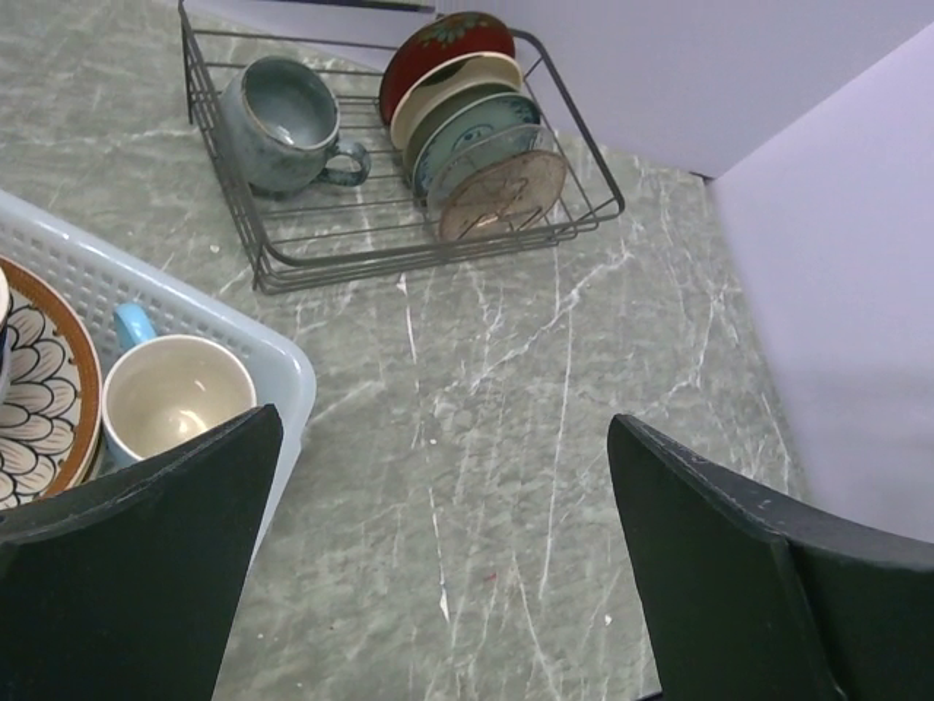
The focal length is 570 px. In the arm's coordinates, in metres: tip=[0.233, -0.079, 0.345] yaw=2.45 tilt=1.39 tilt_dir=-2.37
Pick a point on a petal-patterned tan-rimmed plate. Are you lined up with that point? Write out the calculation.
Petal-patterned tan-rimmed plate: pixel (50, 412)
Where the gripper would land if lowered straight down: (224, 561)
Offset right in the picture ~ -0.122 m
Offset up in the picture ~ 0.068 m
Picture right, in the arm's axes = (cos(yaw), sin(yaw)) = (cos(2.45), sin(2.45)) = (-0.770, 0.638)
Picture up, in the arm's axes = (-sin(yaw), cos(yaw)) = (-0.638, -0.770)
Move = offset right * picture right + offset up * picture up = -0.122 * (-0.770, 0.638) + 0.068 * (-0.638, -0.770) = (0.051, -0.130) m
Goal = tip + move = (0.233, -0.079) + (0.051, -0.130) = (0.284, -0.209) m
Distance to move = sqrt(0.051**2 + (-0.130)**2) = 0.140 m
Lined up (within 0.02 m)? 0.140 >= 0.02, so no
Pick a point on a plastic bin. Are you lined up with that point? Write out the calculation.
Plastic bin: pixel (92, 273)
Where the gripper would land if lowered straight down: (224, 561)
Offset right in the picture ~ -0.123 m
Offset up in the picture ~ 0.151 m
Picture right, in the arm's axes = (cos(yaw), sin(yaw)) = (cos(2.45), sin(2.45)) = (-0.770, 0.638)
Picture up, in the arm's axes = (-sin(yaw), cos(yaw)) = (-0.638, -0.770)
Move = offset right * picture right + offset up * picture up = -0.123 * (-0.770, 0.638) + 0.151 * (-0.638, -0.770) = (-0.002, -0.195) m
Goal = tip + move = (0.233, -0.079) + (-0.002, -0.195) = (0.231, -0.274) m
Distance to move = sqrt((-0.002)**2 + (-0.195)**2) = 0.195 m
Lined up (within 0.02 m)? 0.195 >= 0.02, so no
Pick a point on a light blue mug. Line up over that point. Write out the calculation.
Light blue mug: pixel (172, 387)
Where the gripper would land if lowered straight down: (224, 561)
Offset right in the picture ~ -0.061 m
Offset up in the picture ~ 0.102 m
Picture right, in the arm's axes = (cos(yaw), sin(yaw)) = (cos(2.45), sin(2.45)) = (-0.770, 0.638)
Picture up, in the arm's axes = (-sin(yaw), cos(yaw)) = (-0.638, -0.770)
Move = offset right * picture right + offset up * picture up = -0.061 * (-0.770, 0.638) + 0.102 * (-0.638, -0.770) = (-0.018, -0.117) m
Goal = tip + move = (0.233, -0.079) + (-0.018, -0.117) = (0.215, -0.196) m
Distance to move = sqrt((-0.018)**2 + (-0.117)**2) = 0.118 m
Lined up already (within 0.02 m)? 0.118 >= 0.02, so no
